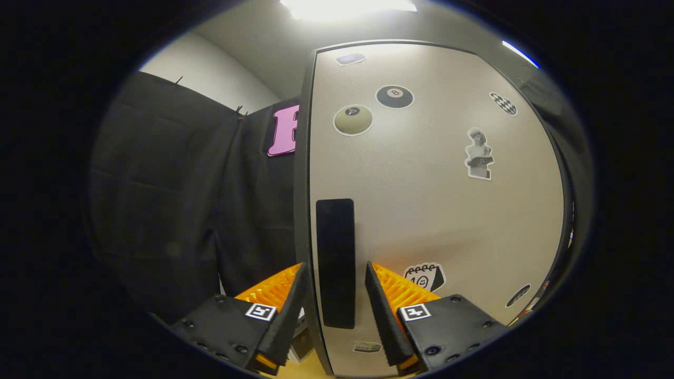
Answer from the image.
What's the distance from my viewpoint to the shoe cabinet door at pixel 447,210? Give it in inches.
5.4 in
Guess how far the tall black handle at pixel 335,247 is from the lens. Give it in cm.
15.0 cm
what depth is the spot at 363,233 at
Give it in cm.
15.3 cm
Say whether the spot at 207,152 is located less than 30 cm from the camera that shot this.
no
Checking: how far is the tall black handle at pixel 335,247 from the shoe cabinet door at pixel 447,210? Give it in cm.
11.1 cm
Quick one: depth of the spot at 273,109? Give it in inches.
31.1 in
